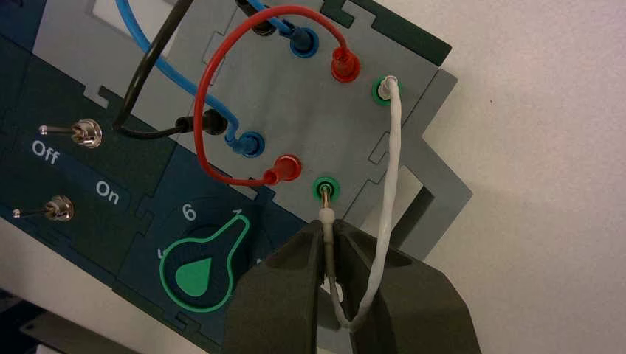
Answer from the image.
Please tell me the depth of the spot at pixel (137, 321) as seen from the camera. In millimeters, please. Leave out the unit.
313
How far away from the viewer does the green socket at (335, 189) sit, in millimeters? Leave out the unit.
163
Need depth of the spot at pixel (339, 185) from the camera. In millimeters, please. Leave out the unit.
162
In this picture, how far from the camera is the spot at pixel (243, 164), in millimeters? Leave out the unit.
169
